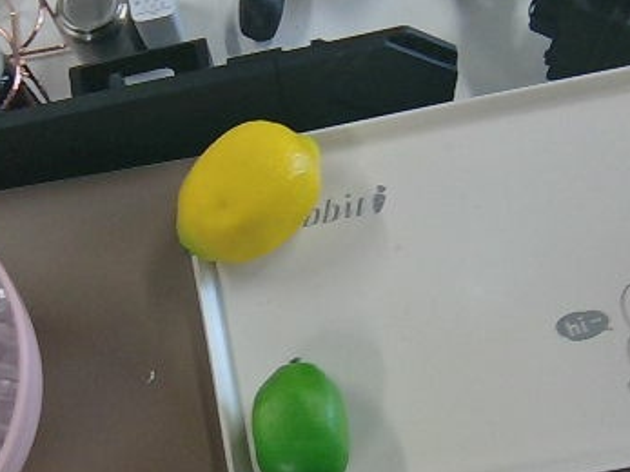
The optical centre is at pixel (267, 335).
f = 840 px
- Find the lemon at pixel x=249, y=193 in the camera frame (x right, y down, z forward) and report its coordinates in cm.
= (-0.9, -7.4, 43.9)
